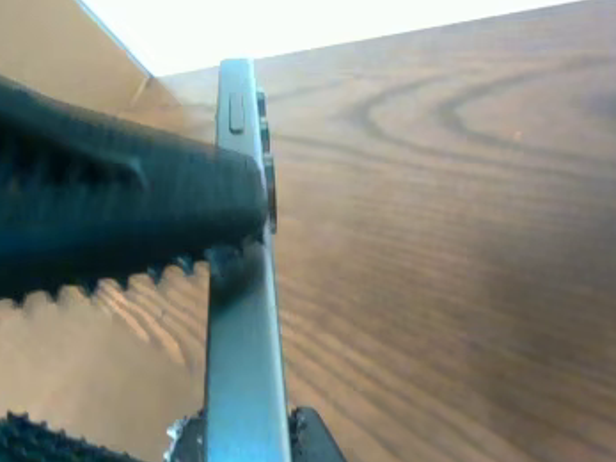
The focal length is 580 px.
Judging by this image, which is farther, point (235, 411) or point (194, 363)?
point (194, 363)

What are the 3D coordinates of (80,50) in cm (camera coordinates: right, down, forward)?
(-34.2, -27.2, 83.8)

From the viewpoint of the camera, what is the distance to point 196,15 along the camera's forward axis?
712mm

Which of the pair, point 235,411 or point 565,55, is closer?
point 235,411

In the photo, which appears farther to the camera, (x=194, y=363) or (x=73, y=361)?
(x=73, y=361)

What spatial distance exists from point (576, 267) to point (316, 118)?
0.290m

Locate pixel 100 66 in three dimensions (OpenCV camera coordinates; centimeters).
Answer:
(-31.9, -25.3, 85.9)

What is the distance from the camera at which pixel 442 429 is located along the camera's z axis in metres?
0.284

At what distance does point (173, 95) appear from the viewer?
0.813 meters

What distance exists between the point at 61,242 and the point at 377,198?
0.369m

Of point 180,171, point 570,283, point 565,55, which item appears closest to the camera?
point 180,171

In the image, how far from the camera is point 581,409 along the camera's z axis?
254 millimetres

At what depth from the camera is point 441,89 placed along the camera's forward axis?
447 mm

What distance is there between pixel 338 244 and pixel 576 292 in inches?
6.36

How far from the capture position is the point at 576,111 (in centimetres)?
35.8

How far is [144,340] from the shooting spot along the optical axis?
0.473 metres

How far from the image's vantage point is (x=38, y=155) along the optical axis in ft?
0.230

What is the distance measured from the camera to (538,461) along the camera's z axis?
0.251 metres

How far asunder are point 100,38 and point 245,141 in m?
0.840

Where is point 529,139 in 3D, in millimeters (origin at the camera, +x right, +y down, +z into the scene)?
(130, -54, 364)

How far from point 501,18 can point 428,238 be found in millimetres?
203

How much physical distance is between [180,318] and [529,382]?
0.280 m

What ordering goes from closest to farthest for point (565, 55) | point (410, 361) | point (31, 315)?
point (410, 361)
point (565, 55)
point (31, 315)
